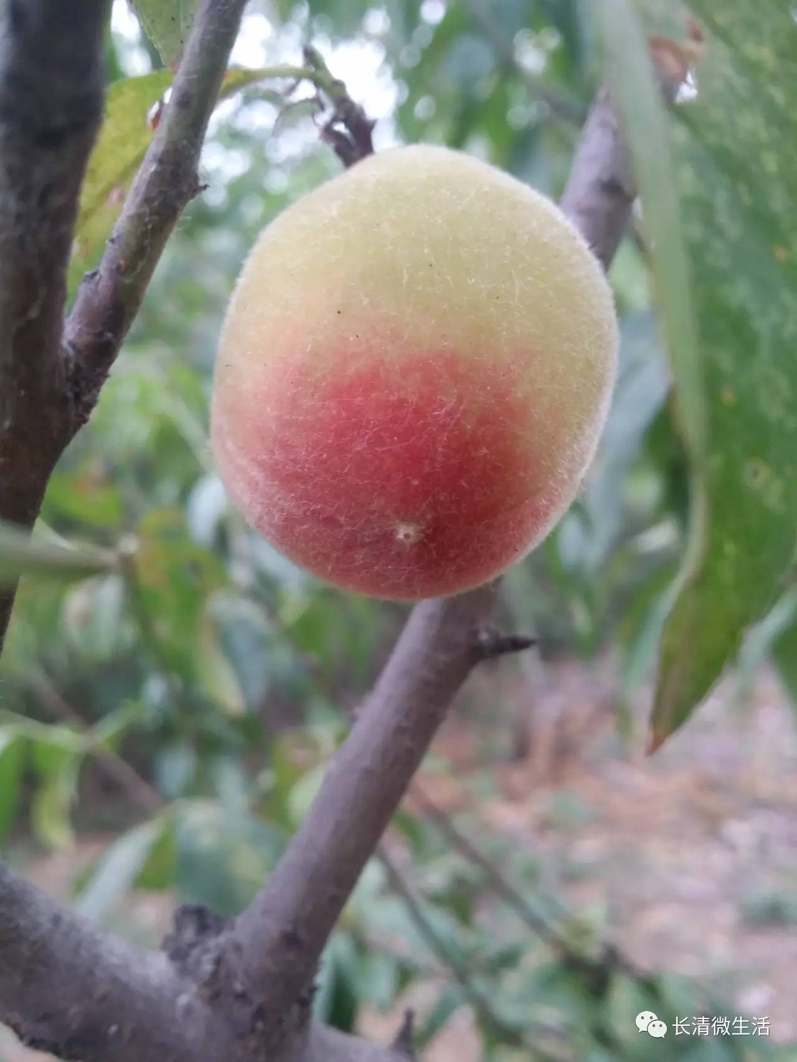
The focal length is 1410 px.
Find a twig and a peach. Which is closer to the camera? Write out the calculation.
Twig: pixel (392, 714), depth ~ 24.5 cm
Peach: pixel (413, 375), depth ~ 19.0 cm
Compare the depths: 19.0 < 24.5
Closer: peach
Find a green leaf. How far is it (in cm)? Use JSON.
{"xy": [124, 157], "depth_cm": 22.5}
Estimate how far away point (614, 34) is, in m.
0.139
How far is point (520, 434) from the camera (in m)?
0.194
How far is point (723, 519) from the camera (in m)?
0.150
